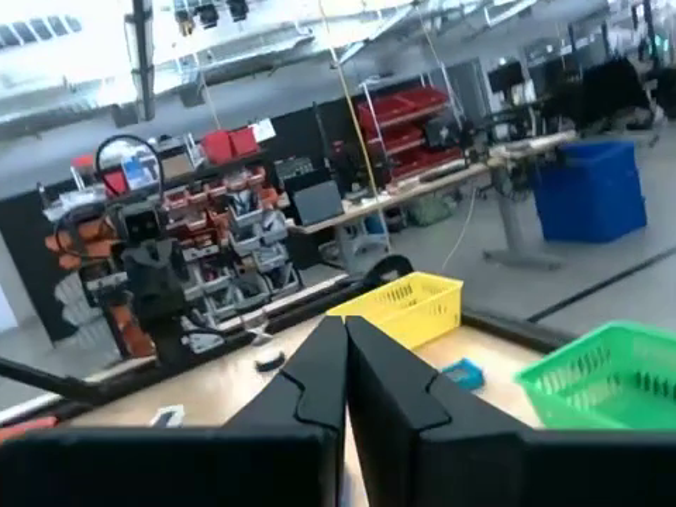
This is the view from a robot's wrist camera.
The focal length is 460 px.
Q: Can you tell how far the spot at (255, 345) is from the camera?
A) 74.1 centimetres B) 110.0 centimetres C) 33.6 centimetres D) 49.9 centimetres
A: A
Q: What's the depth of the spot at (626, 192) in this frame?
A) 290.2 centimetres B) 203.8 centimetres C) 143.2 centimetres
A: A
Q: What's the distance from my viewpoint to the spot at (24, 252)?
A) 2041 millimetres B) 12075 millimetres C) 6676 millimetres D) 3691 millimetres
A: D
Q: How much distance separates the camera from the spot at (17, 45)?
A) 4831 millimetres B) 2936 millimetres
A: B
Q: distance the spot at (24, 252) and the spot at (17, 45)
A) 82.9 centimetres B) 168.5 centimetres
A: B
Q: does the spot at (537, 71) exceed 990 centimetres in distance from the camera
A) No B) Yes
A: A
